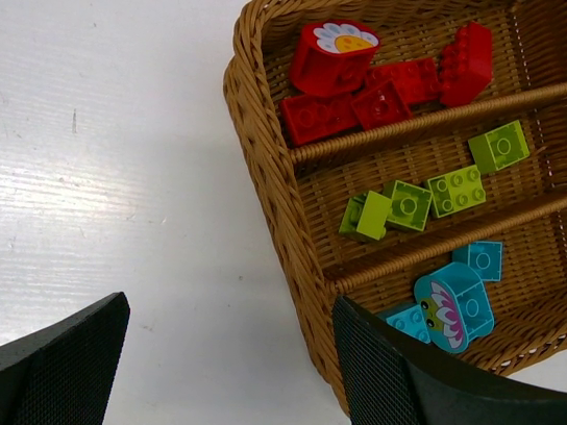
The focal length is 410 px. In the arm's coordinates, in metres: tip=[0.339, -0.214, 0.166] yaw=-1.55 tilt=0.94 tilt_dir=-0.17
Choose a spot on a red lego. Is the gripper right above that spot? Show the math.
Red lego: pixel (335, 52)
Spot straight below the gripper: (186, 282)
Offset right in the image ≈ 0.084 m
Offset up in the image ≈ 0.149 m
Image right, in the arm's axes = (cos(yaw), sin(yaw)) = (cos(-1.55), sin(-1.55)) = (0.021, -1.000)
Image up, in the arm's axes = (-sin(yaw), cos(yaw)) = (1.000, 0.021)
Move = offset right · image right + offset up · image up = 0.084 · (0.021, -1.000) + 0.149 · (1.000, 0.021) = (0.151, -0.081) m
Goal = tip + move = (0.339, -0.214) + (0.151, -0.081) = (0.490, -0.295) m
Distance to move = √(0.151² + (-0.081)²) = 0.171 m
Lined up (within 0.02 m)? 0.171 ≥ 0.02, so no
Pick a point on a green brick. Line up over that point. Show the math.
Green brick: pixel (499, 148)
Spot straight below the gripper: (186, 282)
Offset right in the image ≈ 0.252 m
Offset up in the image ≈ 0.112 m
Image right, in the arm's axes = (cos(yaw), sin(yaw)) = (cos(-1.55), sin(-1.55)) = (0.021, -1.000)
Image up, in the arm's axes = (-sin(yaw), cos(yaw)) = (1.000, 0.021)
Move = offset right · image right + offset up · image up = 0.252 · (0.021, -1.000) + 0.112 · (1.000, 0.021) = (0.117, -0.250) m
Goal = tip + move = (0.339, -0.214) + (0.117, -0.250) = (0.456, -0.464) m
Distance to move = √(0.117² + (-0.250)²) = 0.276 m
Lined up before the move (within 0.02 m)? 0.276 ≥ 0.02, so no
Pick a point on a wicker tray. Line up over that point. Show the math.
Wicker tray: pixel (386, 263)
Spot straight below the gripper: (186, 282)
Offset right in the image ≈ 0.124 m
Offset up in the image ≈ 0.015 m
Image right, in the arm's axes = (cos(yaw), sin(yaw)) = (cos(-1.55), sin(-1.55)) = (0.021, -1.000)
Image up, in the arm's axes = (-sin(yaw), cos(yaw)) = (1.000, 0.021)
Move = offset right · image right + offset up · image up = 0.124 · (0.021, -1.000) + 0.015 · (1.000, 0.021) = (0.018, -0.124) m
Goal = tip + move = (0.339, -0.214) + (0.018, -0.124) = (0.357, -0.338) m
Distance to move = √(0.018² + (-0.124)²) = 0.125 m
Lined up before the move (within 0.02 m)? 0.125 ≥ 0.02, so no
